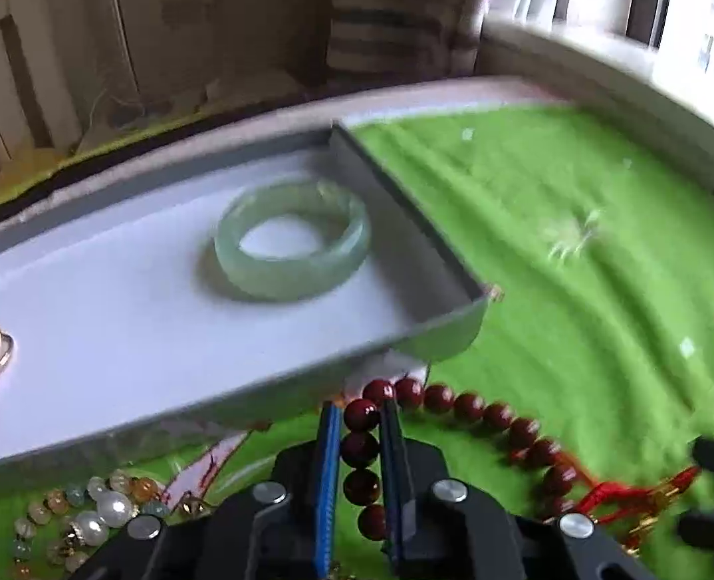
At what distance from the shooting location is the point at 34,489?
0.110 meters

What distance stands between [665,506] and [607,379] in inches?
2.48

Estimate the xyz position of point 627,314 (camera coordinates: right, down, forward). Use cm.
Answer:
(13.8, 1.1, 17.6)

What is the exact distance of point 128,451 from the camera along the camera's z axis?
0.117 meters

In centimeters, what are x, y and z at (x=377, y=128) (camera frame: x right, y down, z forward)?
(1.6, -12.9, 31.1)

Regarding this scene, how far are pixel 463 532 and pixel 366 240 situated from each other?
0.473 feet

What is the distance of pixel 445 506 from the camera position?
71 millimetres

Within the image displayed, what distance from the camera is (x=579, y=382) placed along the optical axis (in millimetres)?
153

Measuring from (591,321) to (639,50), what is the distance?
2.102 ft

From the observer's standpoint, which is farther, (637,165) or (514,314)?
(637,165)

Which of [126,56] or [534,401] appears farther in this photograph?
[126,56]

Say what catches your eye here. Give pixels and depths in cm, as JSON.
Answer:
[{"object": "shallow grey tray", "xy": [414, 228], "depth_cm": 18.6}, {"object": "green bed sheet", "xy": [594, 247], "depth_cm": 21.1}]

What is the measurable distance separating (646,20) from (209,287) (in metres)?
0.925

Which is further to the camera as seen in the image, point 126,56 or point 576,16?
point 126,56

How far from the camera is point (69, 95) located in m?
0.707

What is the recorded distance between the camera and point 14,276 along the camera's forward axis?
7.86 inches

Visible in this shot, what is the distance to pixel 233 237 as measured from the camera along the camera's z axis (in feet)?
0.631

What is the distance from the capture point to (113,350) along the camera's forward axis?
0.164m
